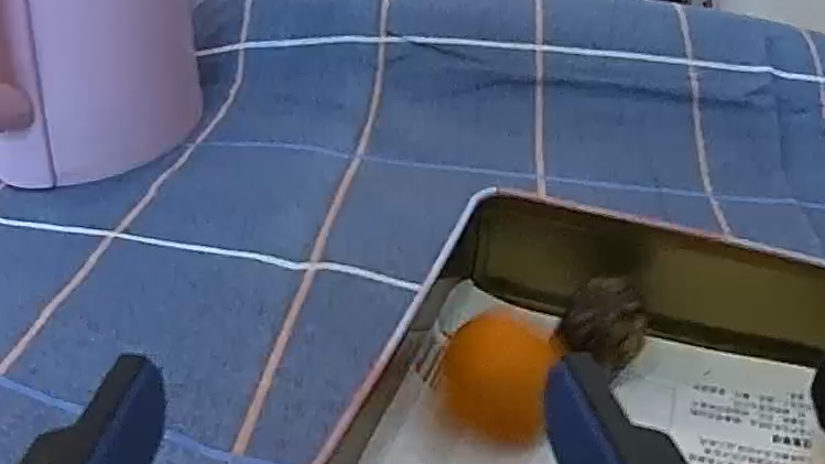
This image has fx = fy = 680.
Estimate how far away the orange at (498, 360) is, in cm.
19.9
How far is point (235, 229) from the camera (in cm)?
28.0
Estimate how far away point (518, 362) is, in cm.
18.1
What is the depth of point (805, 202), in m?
0.29
